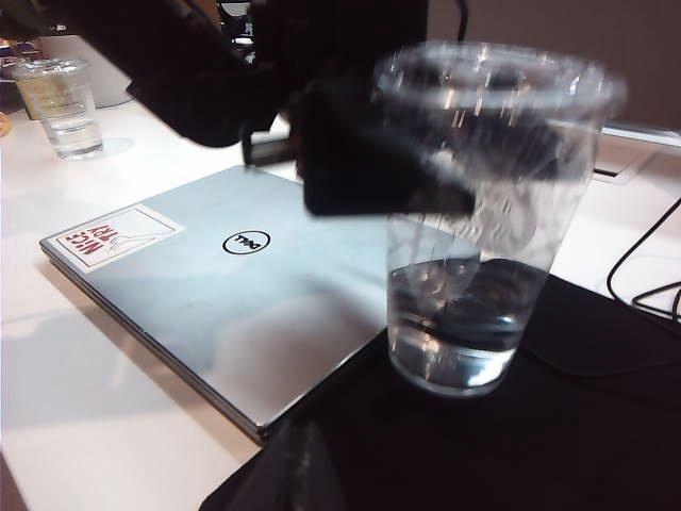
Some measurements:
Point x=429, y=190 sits 19.3 cm from the camera.
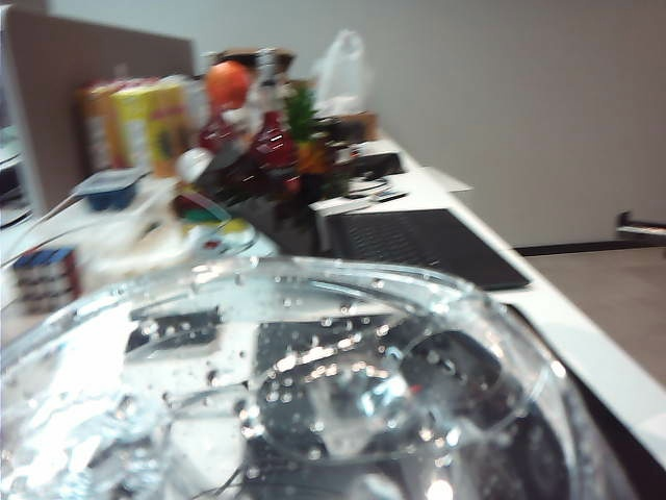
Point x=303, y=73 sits 178.4 cm from the camera.
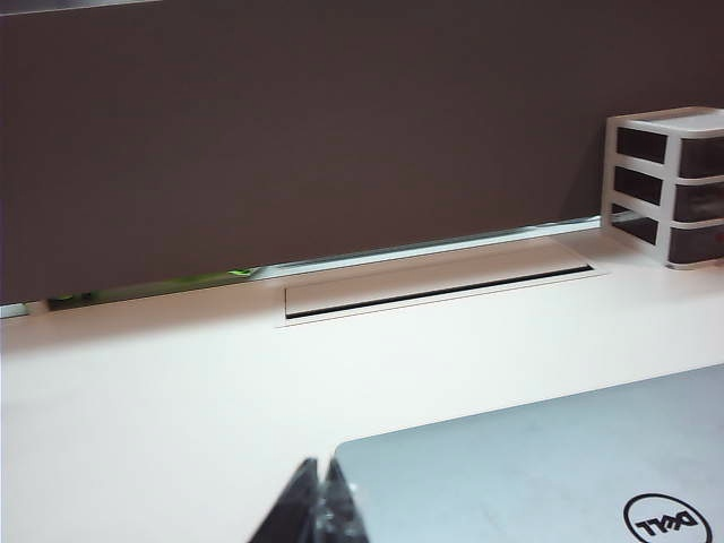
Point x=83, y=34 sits 54.7 cm from the camera.
